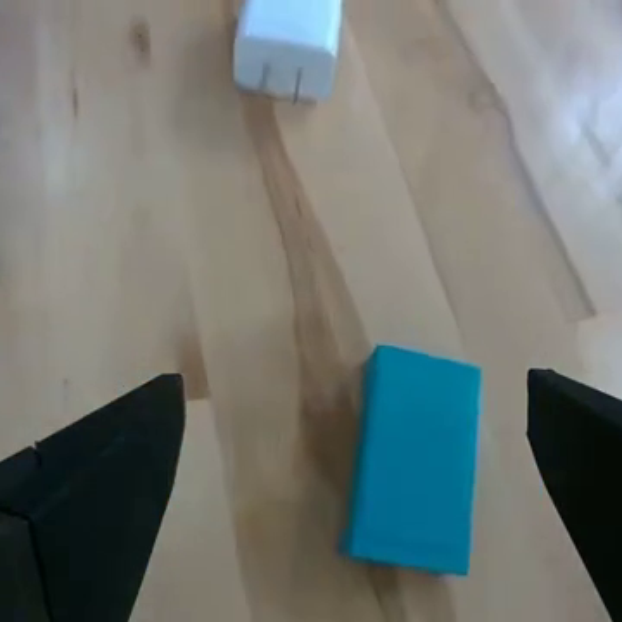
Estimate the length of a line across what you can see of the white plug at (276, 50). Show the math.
Real size ≈ 3.9 cm
Edge pixels: (234, 50), (337, 50)
Size in the image = 337 - 234 = 103 px
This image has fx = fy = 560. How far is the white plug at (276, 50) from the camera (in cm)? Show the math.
Distance from the camera = focal length · real size / size in the image = 560 · 3.9 / 103 = 21.2 cm
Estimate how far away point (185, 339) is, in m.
0.192
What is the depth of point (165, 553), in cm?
16.8
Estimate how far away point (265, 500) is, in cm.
17.7
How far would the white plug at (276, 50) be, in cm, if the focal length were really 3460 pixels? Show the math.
Distance from the camera = focal length · real size / size in the image = 3460 · 3.9 / 103 = 131.0 cm
